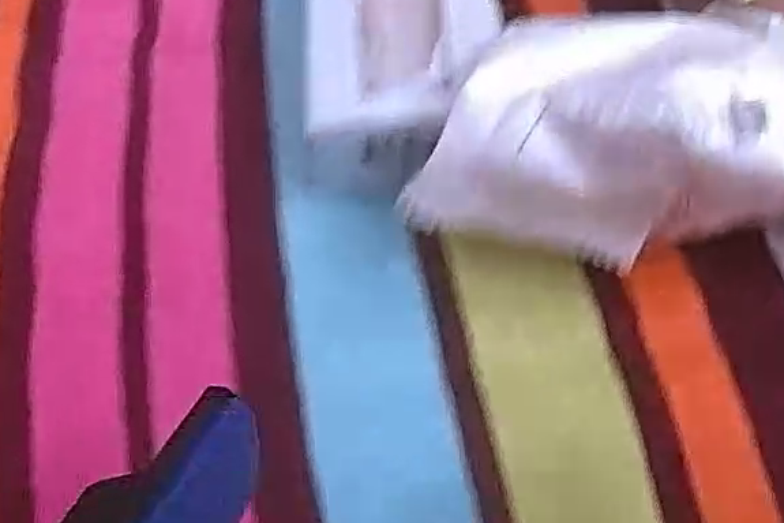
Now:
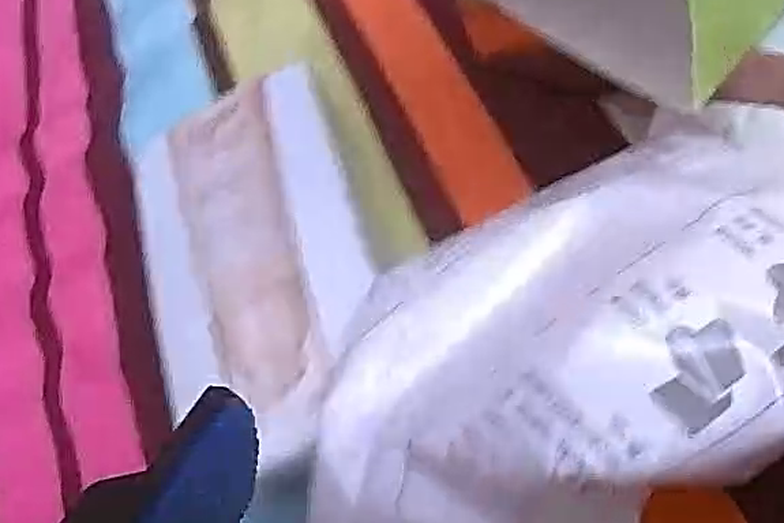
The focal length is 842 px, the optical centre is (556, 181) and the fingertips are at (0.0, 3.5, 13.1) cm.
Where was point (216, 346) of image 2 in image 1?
[360, 34]
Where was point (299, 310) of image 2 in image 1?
[434, 30]
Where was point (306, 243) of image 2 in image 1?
out of view
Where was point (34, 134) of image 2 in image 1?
out of view
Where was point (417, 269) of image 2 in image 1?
[542, 26]
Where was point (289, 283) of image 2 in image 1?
[430, 11]
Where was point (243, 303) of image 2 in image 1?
[391, 12]
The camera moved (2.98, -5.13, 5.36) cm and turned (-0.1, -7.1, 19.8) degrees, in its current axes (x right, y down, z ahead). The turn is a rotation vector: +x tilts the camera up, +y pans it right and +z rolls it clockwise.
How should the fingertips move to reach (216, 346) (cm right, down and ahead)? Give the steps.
In image 1: (360, 34)
Lens distortion: large, but it mostly cancels out here
Without the rotation = (360, 34) rotated by (0.1, 7.1, -19.8) degrees = (428, 92)
Parallax in y = 92 - 346 = -254 px
Pixels from centre = 92 - 181 = -89 px
Depth = (focal length × move down - pixels from centre × move ahead) / parallax = (842 × (-5.13) - (-89) × 5.36) / (-254) = (-4319.46 - (-477.04)) / (-254) = -3842.42 / (-254) = 15.1 cm
Right of the camera ≈ -6.6 cm
Down from the camera ≈ 3.2 cm
From the fingertips = (right, down, depth) - fingertips = (-6.6, 3.2, 15.1) - (0.0, 3.5, 13.1) = (-6.6, -0.3, 2.0) cm
Between the fingers? no
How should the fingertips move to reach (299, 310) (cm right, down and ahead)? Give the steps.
In image 1: (434, 30)
Lens distortion: small
Without the rotation = (434, 30) rotated by (0.1, 7.1, -19.8) degrees = (494, 62)
Parallax in y = 62 - 310 = -248 px
Pixels from centre = 62 - 181 = -119 px
Depth = (focal length × move down - pixels from centre × move ahead) / parallax = (842 × (-5.13) - (-119) × 5.36) / (-248) = (-4319.46 - (-637.84)) / (-248) = -3681.62 / (-248) = 14.8 cm
Right of the camera ≈ -4.7 cm
Down from the camera ≈ 2.4 cm
From the fingertips = (right, down, depth) - fingertips = (-4.7, 2.4, 14.8) - (0.0, 3.5, 13.1) = (-4.7, -1.1, 1.7) cm
Between the fingers? no
